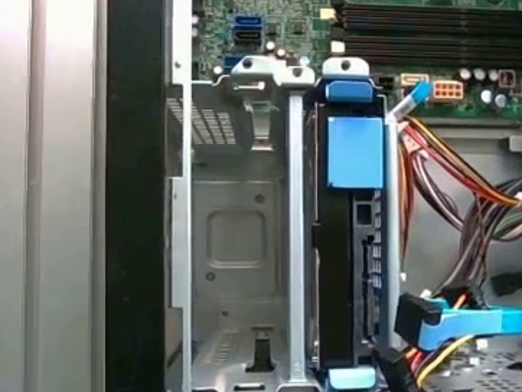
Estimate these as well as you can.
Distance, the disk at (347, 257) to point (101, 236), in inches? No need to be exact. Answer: 8 in
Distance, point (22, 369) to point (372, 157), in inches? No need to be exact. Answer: 11 in
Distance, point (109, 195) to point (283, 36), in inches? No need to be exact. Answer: 8 in
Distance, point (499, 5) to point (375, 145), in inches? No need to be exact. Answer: 8 in
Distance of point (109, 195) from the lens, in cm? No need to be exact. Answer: 19 cm
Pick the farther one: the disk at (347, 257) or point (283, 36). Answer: point (283, 36)
